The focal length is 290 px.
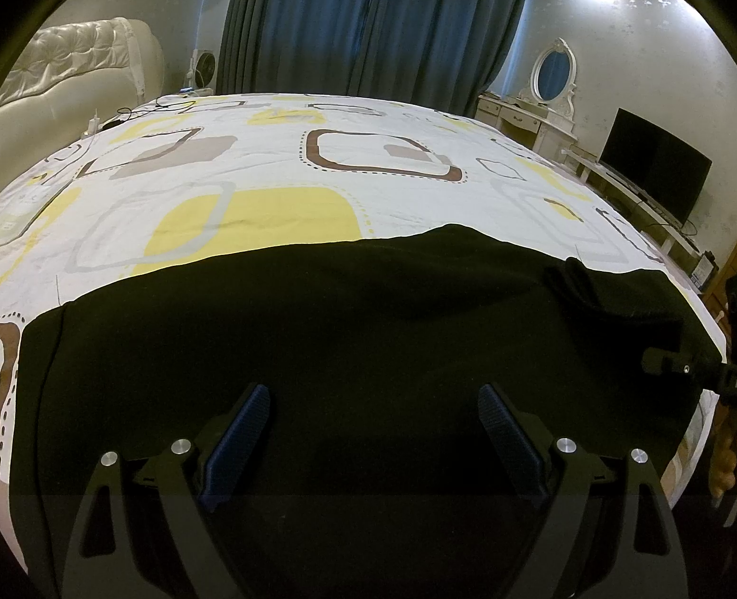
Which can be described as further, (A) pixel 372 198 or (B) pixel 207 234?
(A) pixel 372 198

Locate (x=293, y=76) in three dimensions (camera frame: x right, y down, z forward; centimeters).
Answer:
(-73.6, -216.1, 213.0)

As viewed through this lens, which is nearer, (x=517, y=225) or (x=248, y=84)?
(x=517, y=225)

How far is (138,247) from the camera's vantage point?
171 millimetres

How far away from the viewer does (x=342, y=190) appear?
279mm

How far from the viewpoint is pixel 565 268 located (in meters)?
0.193

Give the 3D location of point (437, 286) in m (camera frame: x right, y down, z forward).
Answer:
(0.037, -0.007, 0.153)

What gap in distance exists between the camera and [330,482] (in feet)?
0.278

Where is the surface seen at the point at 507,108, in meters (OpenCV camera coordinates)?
(1.300, -1.824, 2.088)

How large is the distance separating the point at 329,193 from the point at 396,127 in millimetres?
496

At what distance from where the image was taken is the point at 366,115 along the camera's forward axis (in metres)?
0.728

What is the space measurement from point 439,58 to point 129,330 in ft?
11.126

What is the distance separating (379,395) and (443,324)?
5.2cm

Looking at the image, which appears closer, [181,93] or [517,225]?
[517,225]

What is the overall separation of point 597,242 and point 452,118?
1.171 meters

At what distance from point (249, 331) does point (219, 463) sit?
0.063 meters

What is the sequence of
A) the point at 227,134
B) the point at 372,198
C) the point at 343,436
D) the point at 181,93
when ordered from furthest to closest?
the point at 181,93, the point at 227,134, the point at 372,198, the point at 343,436

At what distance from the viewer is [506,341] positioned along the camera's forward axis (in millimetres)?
143

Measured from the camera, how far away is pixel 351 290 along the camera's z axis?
0.458 feet

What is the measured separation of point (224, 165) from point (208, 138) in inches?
7.19

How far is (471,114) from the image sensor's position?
263.4cm

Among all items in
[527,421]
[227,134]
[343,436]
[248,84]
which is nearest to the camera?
[527,421]

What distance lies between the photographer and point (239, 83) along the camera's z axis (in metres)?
2.056
